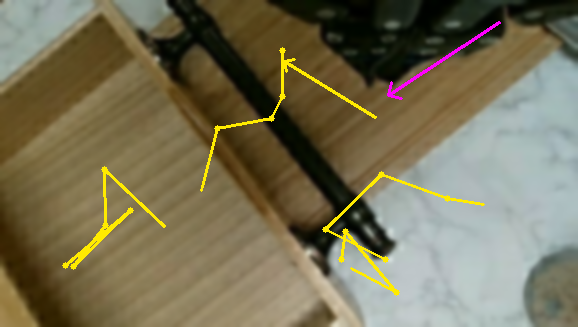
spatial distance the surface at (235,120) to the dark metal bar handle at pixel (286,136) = 3.6 in
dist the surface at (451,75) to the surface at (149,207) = 13.2 in
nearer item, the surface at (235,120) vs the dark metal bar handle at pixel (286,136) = the dark metal bar handle at pixel (286,136)
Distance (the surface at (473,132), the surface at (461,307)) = 6.7 in
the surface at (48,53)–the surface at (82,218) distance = 6.7 in
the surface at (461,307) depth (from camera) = 15.9 in
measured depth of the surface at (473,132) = 16.8 in
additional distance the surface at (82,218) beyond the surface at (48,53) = 2.4 in
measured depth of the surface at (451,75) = 16.7 in
